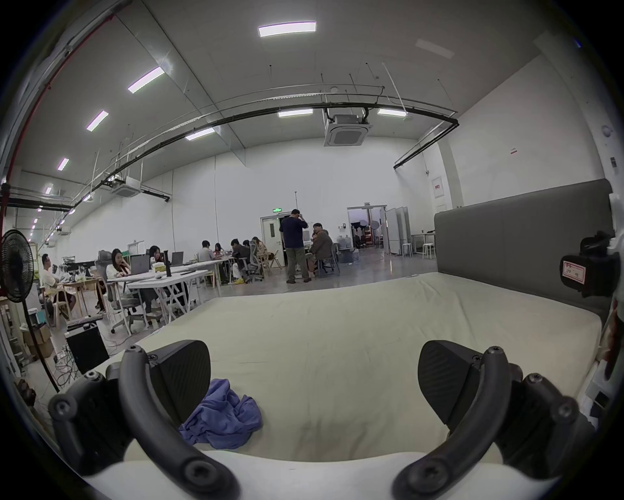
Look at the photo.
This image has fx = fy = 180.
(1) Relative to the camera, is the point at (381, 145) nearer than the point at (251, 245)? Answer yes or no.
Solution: no
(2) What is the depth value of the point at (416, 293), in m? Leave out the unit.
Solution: 1.00
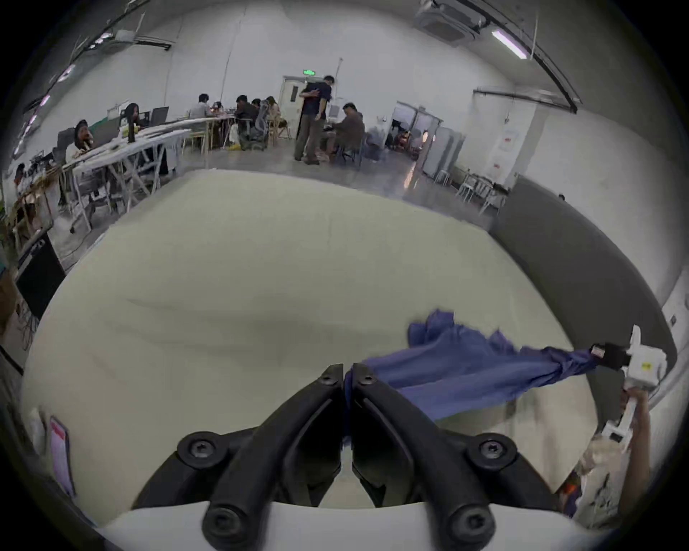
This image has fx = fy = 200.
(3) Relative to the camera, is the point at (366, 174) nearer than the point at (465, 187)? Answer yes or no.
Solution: yes
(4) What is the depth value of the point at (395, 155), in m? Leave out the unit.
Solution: 6.40
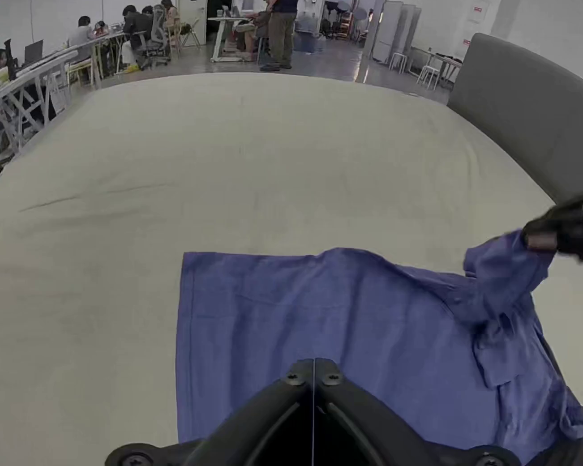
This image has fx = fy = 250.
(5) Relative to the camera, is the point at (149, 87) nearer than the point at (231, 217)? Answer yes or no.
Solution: no
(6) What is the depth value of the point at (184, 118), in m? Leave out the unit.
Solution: 0.64
